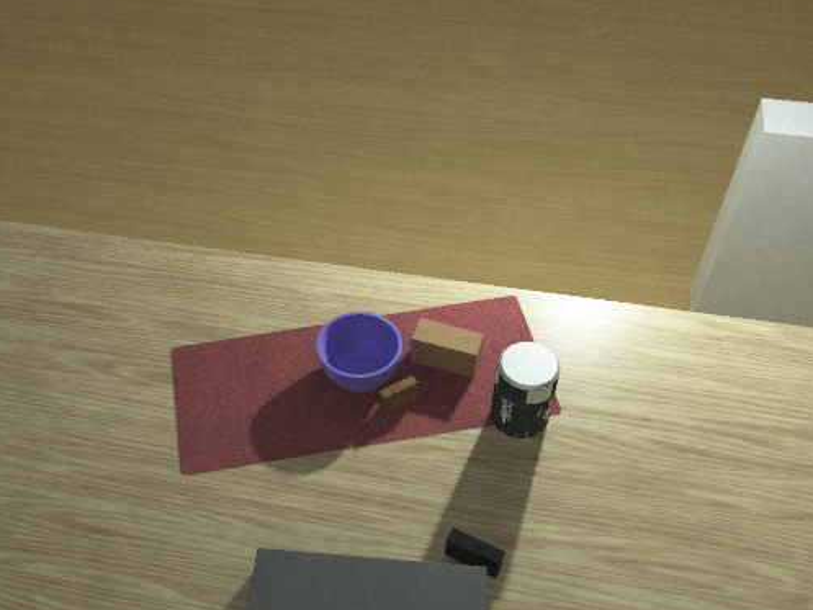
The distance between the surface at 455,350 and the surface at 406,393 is 3.4 inches.
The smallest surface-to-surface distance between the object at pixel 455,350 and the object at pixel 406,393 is 1.8 inches.
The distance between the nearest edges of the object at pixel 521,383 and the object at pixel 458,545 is 6.6 inches.
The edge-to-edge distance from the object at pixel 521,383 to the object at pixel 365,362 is 4.9 inches.
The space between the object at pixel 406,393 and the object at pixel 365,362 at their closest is 0.4 inches.
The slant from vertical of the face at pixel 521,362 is 90°.
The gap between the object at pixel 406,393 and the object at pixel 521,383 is 3.8 inches.
